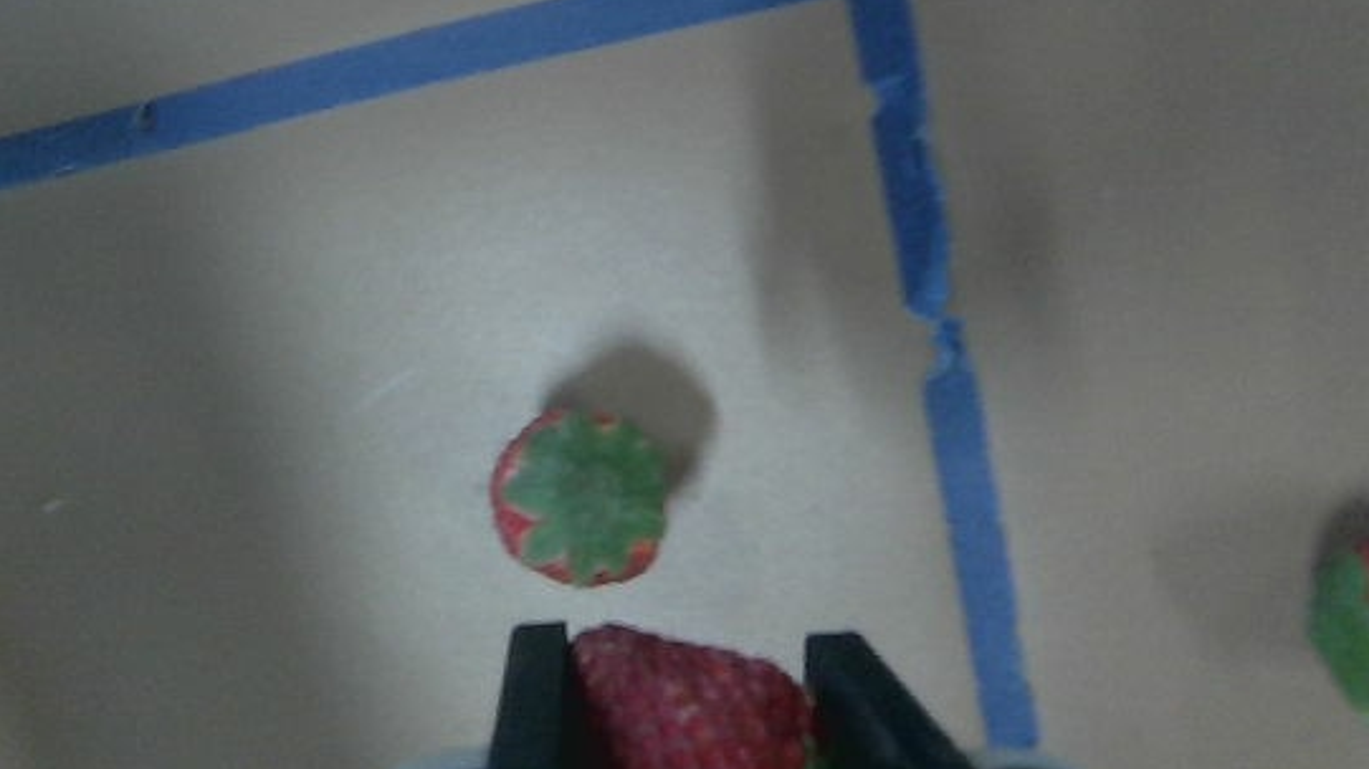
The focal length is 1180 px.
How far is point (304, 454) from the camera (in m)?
0.235
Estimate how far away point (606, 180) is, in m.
0.209
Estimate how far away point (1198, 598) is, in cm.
20.5
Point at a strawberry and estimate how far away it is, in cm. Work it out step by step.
Position in the image: (699, 765)
Opposite edges: (580, 751), (816, 751)
Span in pixels = 816 - 580 = 236 px
Actual span ≈ 2.7 cm
Depth = focal length · actual span / span in pixels = 1180 · 2.7 / 236 = 13.5 cm
